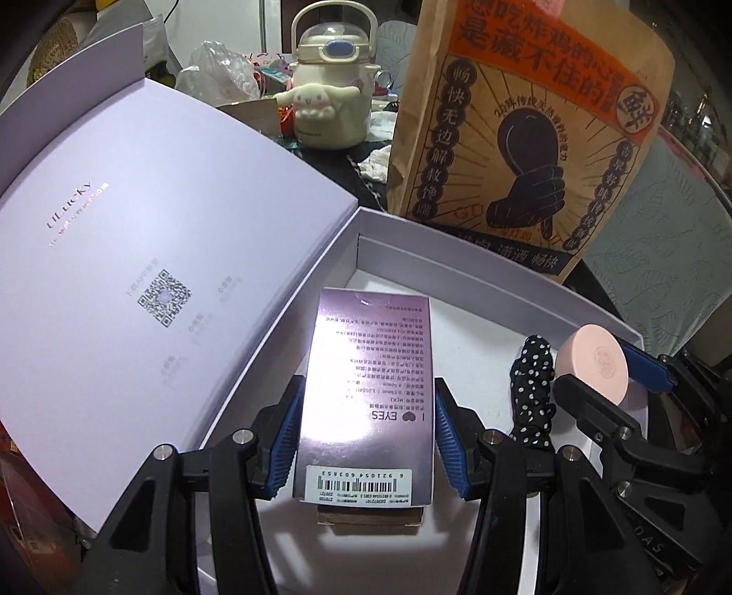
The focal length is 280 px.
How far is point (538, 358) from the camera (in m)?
0.15
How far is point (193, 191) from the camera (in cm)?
11.1
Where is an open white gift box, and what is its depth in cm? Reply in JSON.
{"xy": [499, 293], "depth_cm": 16.5}
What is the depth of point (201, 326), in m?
0.10
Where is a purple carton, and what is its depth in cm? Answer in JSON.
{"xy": [366, 389], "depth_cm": 10.3}
